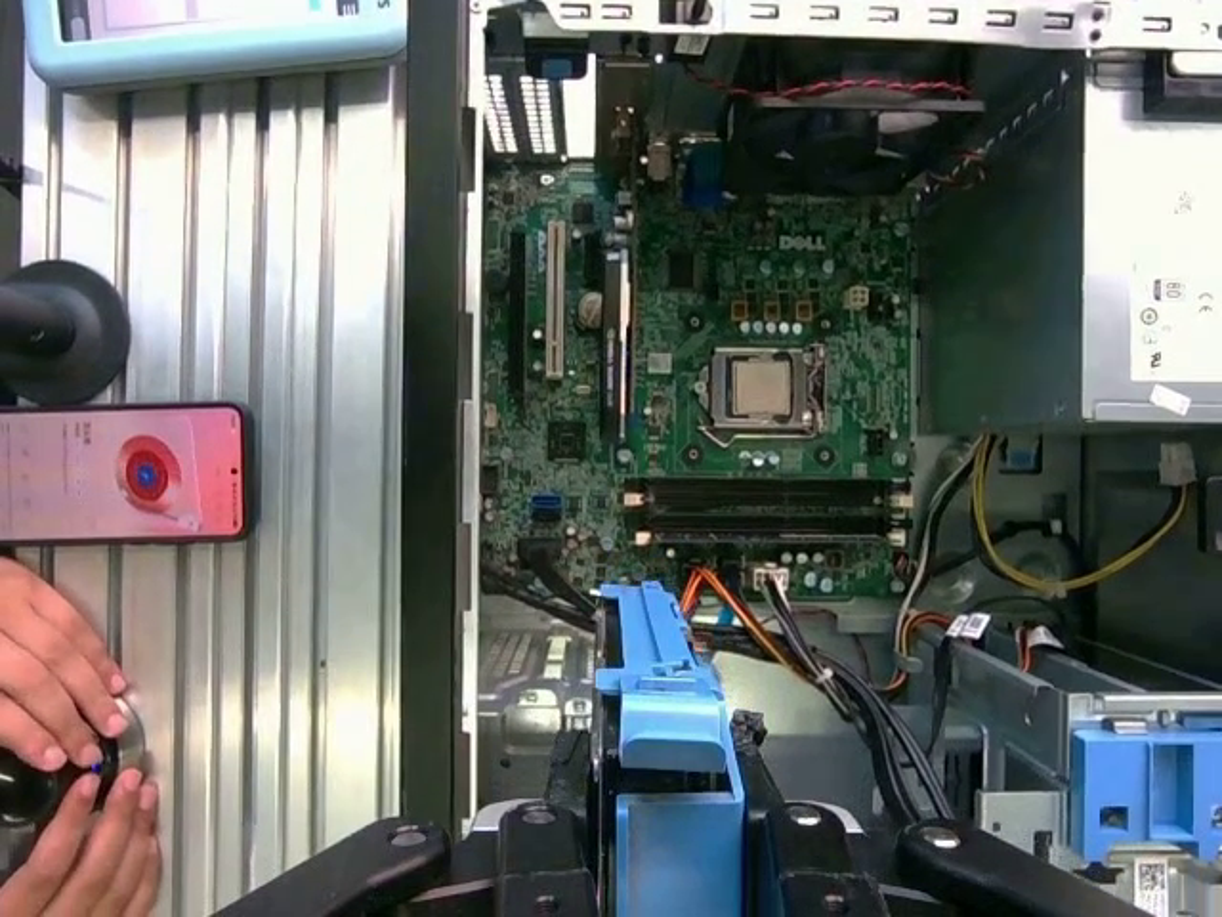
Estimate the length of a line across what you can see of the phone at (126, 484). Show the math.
Physical size: about 7.7 cm
Edge pixels: (126, 405), (126, 541)
Size in the image = 541 - 405 = 136 px
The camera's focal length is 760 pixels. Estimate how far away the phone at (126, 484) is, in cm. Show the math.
Depth = focal length * physical size / size in the image = 760 * 7.7 / 136 = 43.0 cm
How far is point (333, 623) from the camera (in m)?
0.439
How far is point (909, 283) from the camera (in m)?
0.432
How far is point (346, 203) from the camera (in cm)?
44.0
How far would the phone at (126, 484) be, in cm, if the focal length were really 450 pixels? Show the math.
Depth = focal length * physical size / size in the image = 450 * 7.7 / 136 = 25.5 cm
